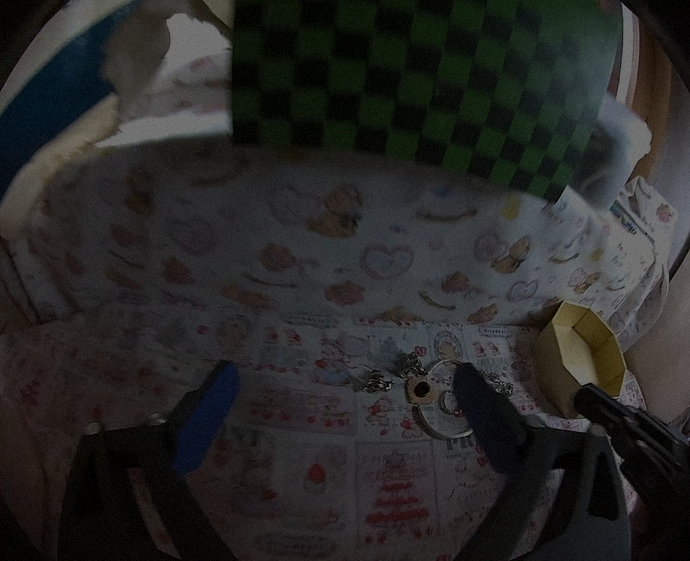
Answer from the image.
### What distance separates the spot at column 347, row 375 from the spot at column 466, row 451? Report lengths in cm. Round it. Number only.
10

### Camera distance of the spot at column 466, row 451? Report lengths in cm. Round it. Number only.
14

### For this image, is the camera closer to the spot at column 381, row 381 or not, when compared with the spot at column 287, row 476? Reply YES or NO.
NO

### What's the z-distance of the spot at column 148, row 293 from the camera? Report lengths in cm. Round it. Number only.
19

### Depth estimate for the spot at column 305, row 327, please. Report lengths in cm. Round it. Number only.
20

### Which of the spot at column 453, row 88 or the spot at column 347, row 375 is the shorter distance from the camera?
spot at column 453, row 88

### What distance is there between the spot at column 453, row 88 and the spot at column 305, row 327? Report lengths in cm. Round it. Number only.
18

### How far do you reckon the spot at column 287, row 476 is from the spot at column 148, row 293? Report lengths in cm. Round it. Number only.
19

